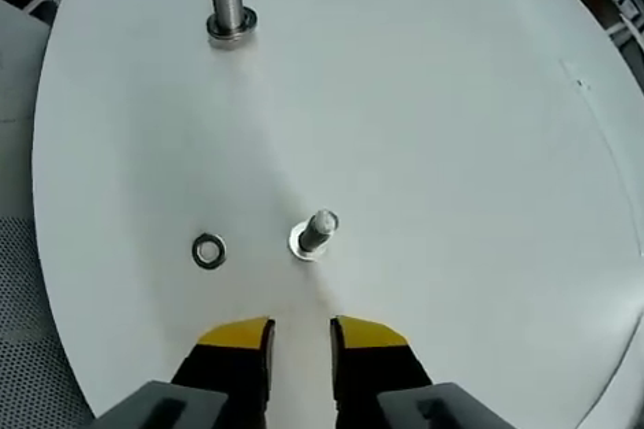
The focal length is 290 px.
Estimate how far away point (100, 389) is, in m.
0.120
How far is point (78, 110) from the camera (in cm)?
17.5
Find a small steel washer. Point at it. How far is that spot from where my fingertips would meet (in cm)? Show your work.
Where the fingertips would meet: at (314, 306), depth ≈ 12.8 cm
Small steel washer: at (203, 237), depth ≈ 15.2 cm
Forward = object depth - fingertip depth = 15.2 - 12.8 = 2.4 cm
Right of the fingertips ≈ -5.9 cm
Down from the fingertips ≈ -2.8 cm
Distance = √(forward² + right² + down²) = √(2.4² + (-5.9)² + (-2.8)²) = 7.0 cm
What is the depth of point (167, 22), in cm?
20.2
